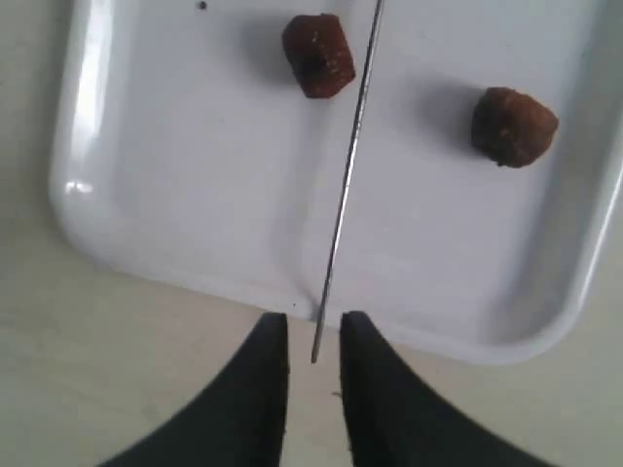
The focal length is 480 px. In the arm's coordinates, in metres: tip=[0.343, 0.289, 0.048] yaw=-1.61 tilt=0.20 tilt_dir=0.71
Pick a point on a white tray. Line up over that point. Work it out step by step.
White tray: at (196, 179)
Going straight down, the gripper lands at: (334, 270)
Error right in the picture ≈ -0.054 m
Error up in the picture ≈ 0.032 m
Picture right, in the arm's axes = (cos(yaw), sin(yaw)) = (cos(-1.61), sin(-1.61)) = (-0.039, -0.999)
Picture up, in the arm's axes = (-sin(yaw), cos(yaw)) = (0.999, -0.039)
Move = error right × picture right + error up × picture up = -0.054 × (-0.039, -0.999) + 0.032 × (0.999, -0.039) = (0.034, 0.053) m
New position = tip + move = (0.343, 0.289) + (0.034, 0.053) = (0.377, 0.342) m
Length of the move = √(0.034² + 0.053²) = 0.063 m
Lined up before the move (within 0.02 m)? 0.063 ≥ 0.02, so no
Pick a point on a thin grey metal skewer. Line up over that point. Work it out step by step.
Thin grey metal skewer: at (373, 41)
Going straight down, the gripper lands at: (334, 270)
Error right in the picture ≈ 0.010 m
Error up in the picture ≈ 0.082 m
Picture right, in the arm's axes = (cos(yaw), sin(yaw)) = (cos(-1.61), sin(-1.61)) = (-0.039, -0.999)
Picture up, in the arm's axes = (-sin(yaw), cos(yaw)) = (0.999, -0.039)
Move = error right × picture right + error up × picture up = 0.010 × (-0.039, -0.999) + 0.082 × (0.999, -0.039) = (0.082, -0.013) m
New position = tip + move = (0.343, 0.289) + (0.082, -0.013) = (0.425, 0.276) m
Length of the move = √(0.082² + (-0.013)²) = 0.083 m
Lined up before the move (within 0.02 m)? 0.083 ≥ 0.02, so no
